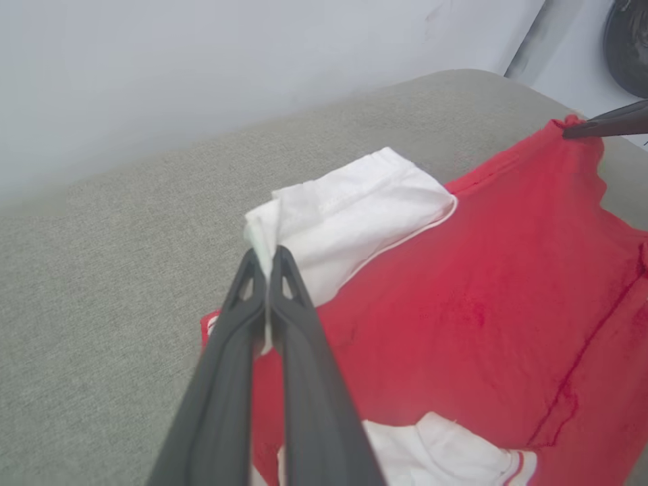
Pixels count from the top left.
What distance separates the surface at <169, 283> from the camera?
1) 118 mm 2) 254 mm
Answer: 2) 254 mm
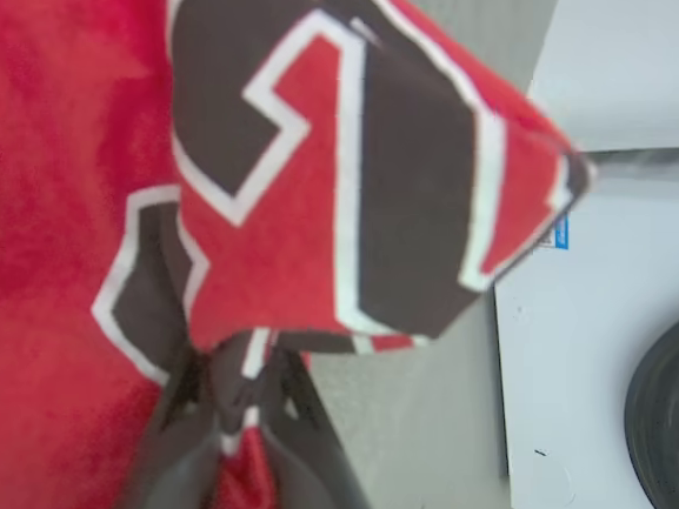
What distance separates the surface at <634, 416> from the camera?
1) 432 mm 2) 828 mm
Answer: 2) 828 mm
